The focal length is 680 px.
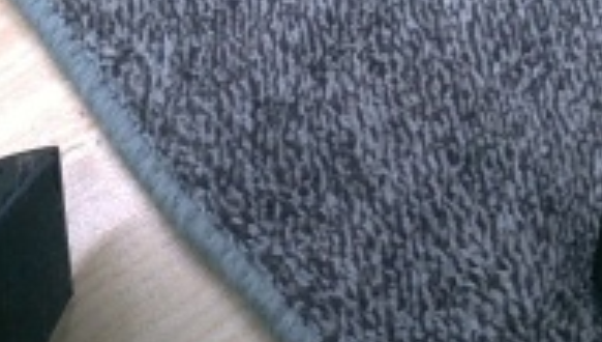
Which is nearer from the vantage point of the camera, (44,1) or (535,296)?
(535,296)

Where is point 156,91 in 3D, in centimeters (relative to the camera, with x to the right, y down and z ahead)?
(-2.6, -1.4, 11.8)

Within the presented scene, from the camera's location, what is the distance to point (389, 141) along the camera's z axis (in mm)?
102

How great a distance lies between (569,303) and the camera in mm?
94

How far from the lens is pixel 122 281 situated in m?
0.10

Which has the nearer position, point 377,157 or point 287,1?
point 377,157

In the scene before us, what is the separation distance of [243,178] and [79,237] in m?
0.03

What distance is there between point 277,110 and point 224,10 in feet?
0.08

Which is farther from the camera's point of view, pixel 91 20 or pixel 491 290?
pixel 91 20

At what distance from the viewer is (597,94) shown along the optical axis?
0.353 ft

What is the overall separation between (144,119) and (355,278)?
0.04 m

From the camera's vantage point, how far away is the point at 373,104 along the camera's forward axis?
0.10 metres

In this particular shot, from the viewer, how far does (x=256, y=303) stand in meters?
0.10

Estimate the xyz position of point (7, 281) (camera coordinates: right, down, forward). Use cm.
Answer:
(-3.3, 1.2, 7.4)

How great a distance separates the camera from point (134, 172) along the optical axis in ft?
0.37

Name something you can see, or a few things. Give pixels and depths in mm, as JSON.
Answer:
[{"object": "grey towel", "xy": [485, 45], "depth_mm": 112}]

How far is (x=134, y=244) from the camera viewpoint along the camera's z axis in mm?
106

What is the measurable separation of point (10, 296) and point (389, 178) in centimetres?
5.5
